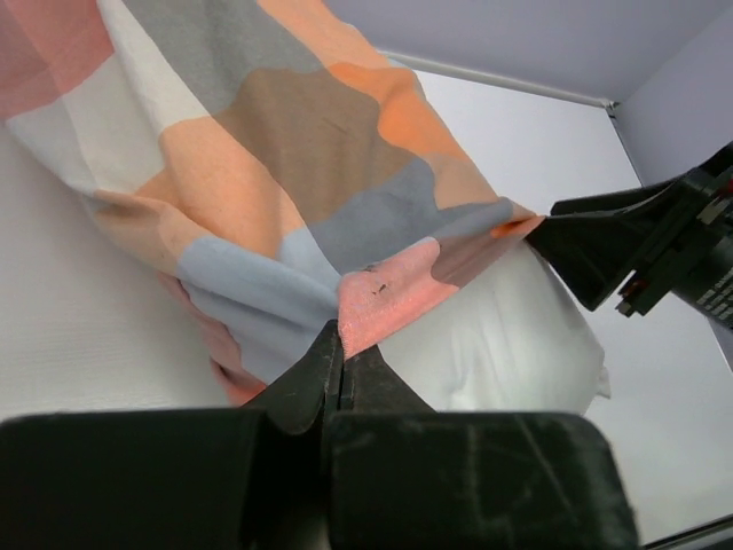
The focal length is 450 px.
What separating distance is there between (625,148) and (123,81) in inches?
36.60

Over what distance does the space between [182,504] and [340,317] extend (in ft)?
0.345

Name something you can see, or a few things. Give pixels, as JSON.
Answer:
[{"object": "hem", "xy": [395, 300]}]

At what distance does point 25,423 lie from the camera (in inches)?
1.41

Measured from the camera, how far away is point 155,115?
257mm

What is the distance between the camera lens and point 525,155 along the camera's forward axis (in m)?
0.725

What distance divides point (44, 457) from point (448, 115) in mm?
727

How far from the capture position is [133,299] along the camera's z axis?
40.7 cm

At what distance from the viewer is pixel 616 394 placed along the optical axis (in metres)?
0.574

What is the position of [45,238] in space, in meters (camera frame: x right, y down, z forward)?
(-0.291, -0.038, 0.404)

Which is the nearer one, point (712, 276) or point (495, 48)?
point (712, 276)

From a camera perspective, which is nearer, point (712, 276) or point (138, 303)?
point (712, 276)

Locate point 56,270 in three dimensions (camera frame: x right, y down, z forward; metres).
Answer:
(-0.275, -0.009, 0.395)

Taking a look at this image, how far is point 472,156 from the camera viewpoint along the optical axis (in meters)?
0.673

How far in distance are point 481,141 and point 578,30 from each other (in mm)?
269

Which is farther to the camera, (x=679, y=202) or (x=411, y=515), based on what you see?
(x=679, y=202)

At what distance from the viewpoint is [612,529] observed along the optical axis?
31mm

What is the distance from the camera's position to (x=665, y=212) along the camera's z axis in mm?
244
